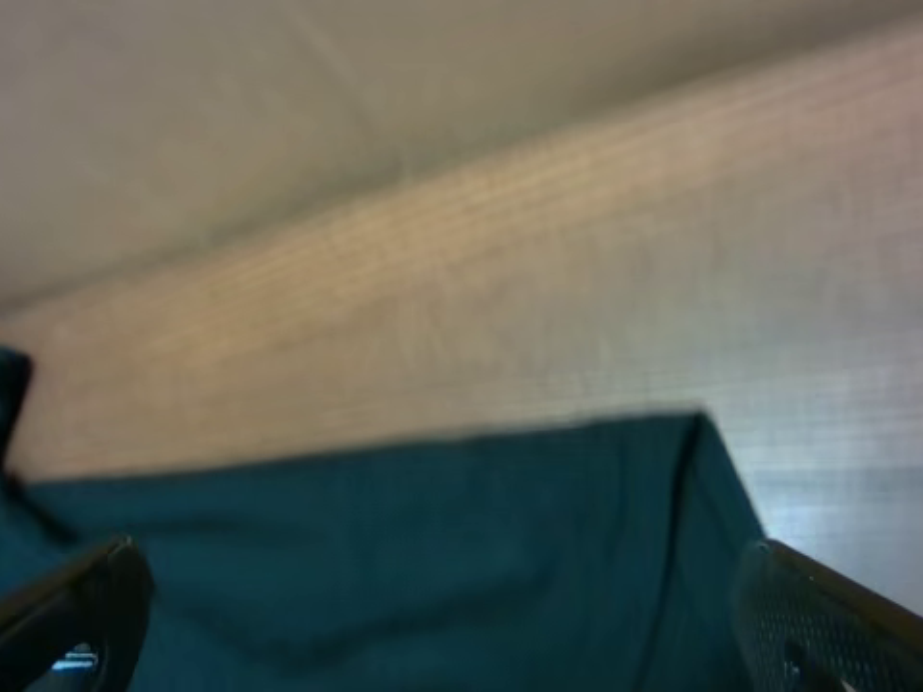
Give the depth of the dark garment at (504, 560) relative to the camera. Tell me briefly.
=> Maybe 8.9 inches.
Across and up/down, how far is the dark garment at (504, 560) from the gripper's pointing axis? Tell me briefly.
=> Move the gripper 0.9 inches right and 3.7 inches down.
